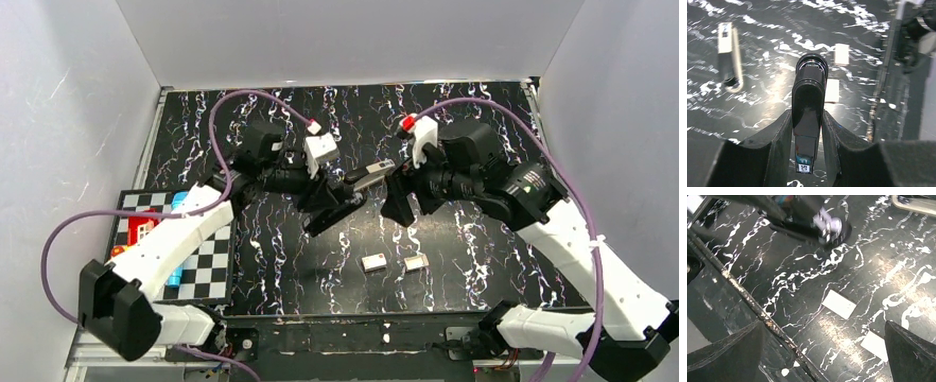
Checking: how far is the black table at x=918, y=270 from my camera right now?
0.38 m.

Is the surface at x=694, y=377 more in the foreground than the surface at x=705, y=292? Answer yes or no.
Yes.

Give me the range from the camera to the surface at x=719, y=207.
0.49 m.

